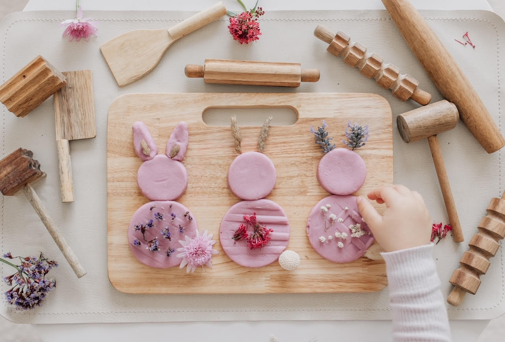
For the wooden mallet at pixel <429, 131>, the width is 0.066 meters.
The range from the camera to the pink playdough disc with flowers at pixel <268, 239> is 0.738 meters.
The pink playdough disc with flowers at pixel <268, 239> is roughly 0.091 meters across.
The longest visible dimension of the wooden dough roller with ridges at pixel <373, 65> is 0.174 meters.
Measured across, the wooden spatula at pixel <72, 121> comes to 0.053 meters.
For the wooden dough roller with ridges at pixel <373, 65>, the width is 0.030 meters.
From the viewpoint of this photo, the wooden dough roller with ridges at pixel <373, 65> is 0.755 meters away.
The physical width of the smooth wooden rolling pin at pixel <252, 73> comes out to 0.029 meters.
